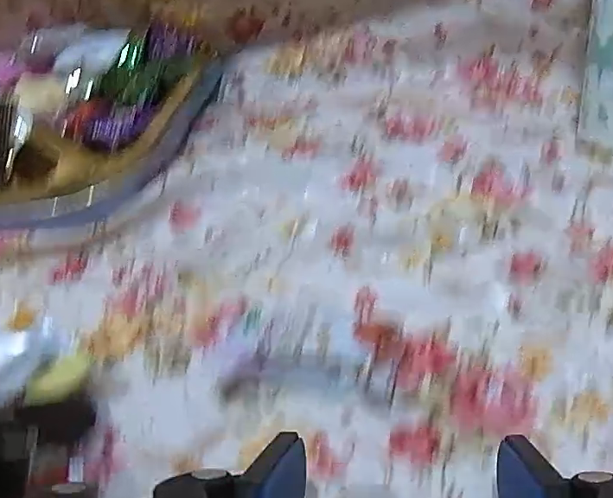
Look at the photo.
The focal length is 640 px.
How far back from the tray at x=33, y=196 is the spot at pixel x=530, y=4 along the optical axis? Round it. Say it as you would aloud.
six centimetres
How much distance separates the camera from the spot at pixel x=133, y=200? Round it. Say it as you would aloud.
thirty centimetres
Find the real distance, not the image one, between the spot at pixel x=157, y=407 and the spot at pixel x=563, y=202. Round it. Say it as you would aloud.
eighteen centimetres
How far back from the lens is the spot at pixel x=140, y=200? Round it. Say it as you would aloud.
thirty centimetres
